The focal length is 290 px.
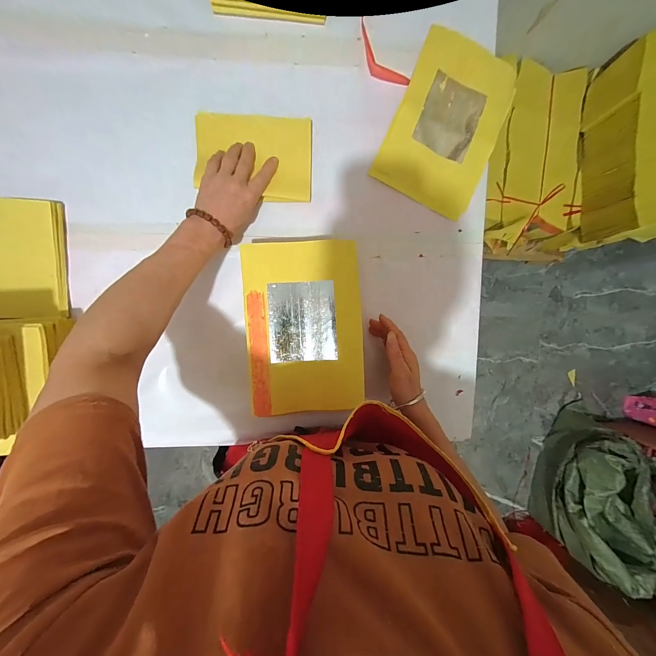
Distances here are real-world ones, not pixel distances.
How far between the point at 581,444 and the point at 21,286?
183.9 centimetres

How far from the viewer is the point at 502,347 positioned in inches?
56.89

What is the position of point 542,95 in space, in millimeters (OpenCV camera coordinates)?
(688, -746, 913)

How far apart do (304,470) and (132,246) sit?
432 mm

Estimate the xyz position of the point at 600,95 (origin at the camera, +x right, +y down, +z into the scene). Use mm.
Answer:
(828, -706, 865)

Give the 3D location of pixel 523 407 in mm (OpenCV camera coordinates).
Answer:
(1029, 419, 1507)

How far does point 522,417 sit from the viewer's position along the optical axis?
1.507 meters

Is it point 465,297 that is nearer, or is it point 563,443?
point 465,297

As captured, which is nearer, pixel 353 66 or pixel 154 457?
pixel 353 66

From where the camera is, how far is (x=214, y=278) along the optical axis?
0.433 meters

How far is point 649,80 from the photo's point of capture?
748 mm

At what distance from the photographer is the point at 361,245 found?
44.9cm

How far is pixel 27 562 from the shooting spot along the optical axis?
141 mm

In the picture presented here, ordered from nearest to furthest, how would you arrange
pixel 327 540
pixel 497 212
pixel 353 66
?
pixel 327 540
pixel 353 66
pixel 497 212

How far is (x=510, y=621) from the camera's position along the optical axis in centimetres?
15.3

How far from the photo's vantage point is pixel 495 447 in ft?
4.898

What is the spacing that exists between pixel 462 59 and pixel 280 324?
0.479 metres

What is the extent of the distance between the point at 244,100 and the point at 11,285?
41.6cm

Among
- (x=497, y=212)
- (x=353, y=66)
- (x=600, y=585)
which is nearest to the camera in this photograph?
(x=353, y=66)

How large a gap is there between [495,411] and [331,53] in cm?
159.4

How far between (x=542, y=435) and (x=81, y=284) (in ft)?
6.389

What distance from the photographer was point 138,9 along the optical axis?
0.422 meters

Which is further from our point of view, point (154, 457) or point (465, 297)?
point (154, 457)
